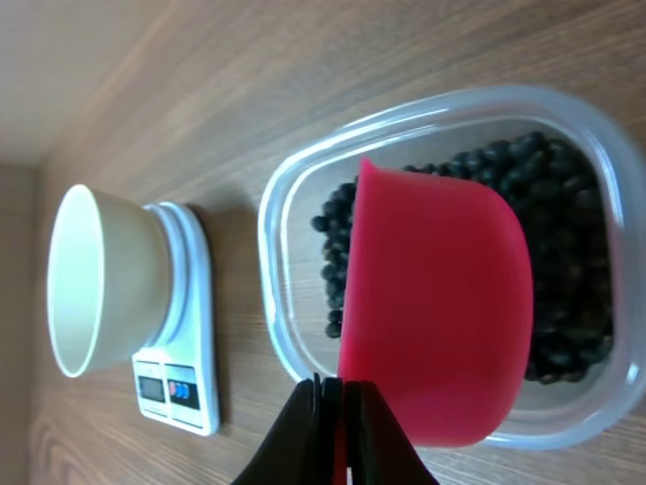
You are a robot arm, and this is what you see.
| sensor-to-point at (421, 43) distance | 25.2 cm |
| sensor-to-point at (241, 427) distance | 37.1 cm |
| sensor-to-point at (298, 63) distance | 33.6 cm |
| sensor-to-point at (275, 57) distance | 35.8 cm |
